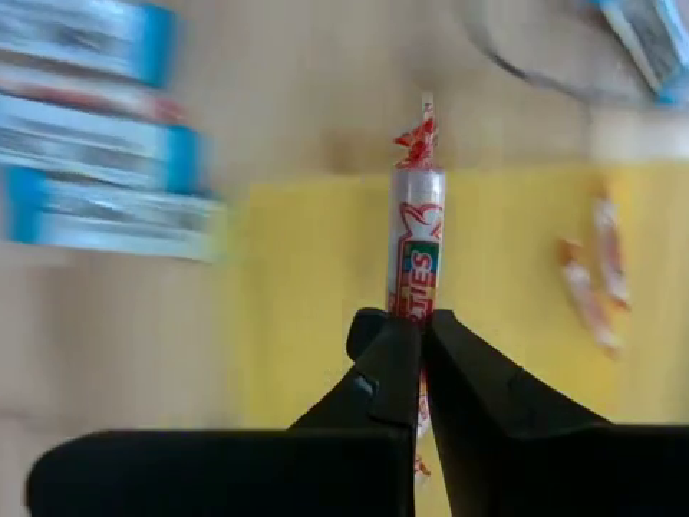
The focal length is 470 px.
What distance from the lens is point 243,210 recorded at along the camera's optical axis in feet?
0.778

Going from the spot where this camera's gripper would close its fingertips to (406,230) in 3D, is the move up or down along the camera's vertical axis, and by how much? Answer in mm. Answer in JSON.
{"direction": "up", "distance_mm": 24}

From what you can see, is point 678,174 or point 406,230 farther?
point 678,174

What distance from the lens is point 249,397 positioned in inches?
10.22

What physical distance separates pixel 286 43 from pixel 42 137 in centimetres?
11.3

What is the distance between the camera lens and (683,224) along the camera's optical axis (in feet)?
0.942

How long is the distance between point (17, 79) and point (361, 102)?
5.75 inches

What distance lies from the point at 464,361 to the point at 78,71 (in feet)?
0.681

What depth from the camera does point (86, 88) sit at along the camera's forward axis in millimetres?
206

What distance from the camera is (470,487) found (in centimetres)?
7.3

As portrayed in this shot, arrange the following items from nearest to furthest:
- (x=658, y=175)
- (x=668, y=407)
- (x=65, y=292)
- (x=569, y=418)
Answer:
1. (x=569, y=418)
2. (x=65, y=292)
3. (x=658, y=175)
4. (x=668, y=407)

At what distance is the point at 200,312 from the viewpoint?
0.245 metres

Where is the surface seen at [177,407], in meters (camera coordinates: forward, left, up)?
(0.254, 0.087, -0.078)

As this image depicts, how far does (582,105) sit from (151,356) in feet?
0.893

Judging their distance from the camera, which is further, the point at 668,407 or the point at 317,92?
the point at 668,407

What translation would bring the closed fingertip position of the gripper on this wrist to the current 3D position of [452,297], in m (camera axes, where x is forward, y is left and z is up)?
(0.161, -0.043, -0.005)

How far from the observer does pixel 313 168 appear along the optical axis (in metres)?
0.239

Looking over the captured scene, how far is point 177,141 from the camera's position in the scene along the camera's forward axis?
21.9cm

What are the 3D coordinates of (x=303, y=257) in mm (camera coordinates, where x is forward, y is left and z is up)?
(248, 21, 0)

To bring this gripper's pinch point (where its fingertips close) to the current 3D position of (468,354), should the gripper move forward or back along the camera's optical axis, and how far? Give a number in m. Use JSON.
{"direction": "back", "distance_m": 0.027}

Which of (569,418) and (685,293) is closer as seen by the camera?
(569,418)

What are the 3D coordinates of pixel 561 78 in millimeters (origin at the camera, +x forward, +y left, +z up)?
(252, -123, 102)

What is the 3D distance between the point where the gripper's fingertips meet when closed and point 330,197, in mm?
147

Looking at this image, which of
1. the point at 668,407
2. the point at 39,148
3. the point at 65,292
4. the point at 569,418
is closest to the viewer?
the point at 569,418

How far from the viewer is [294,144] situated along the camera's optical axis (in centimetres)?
23.5

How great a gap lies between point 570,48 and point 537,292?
0.464 feet

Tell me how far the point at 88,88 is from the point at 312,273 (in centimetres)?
12.9
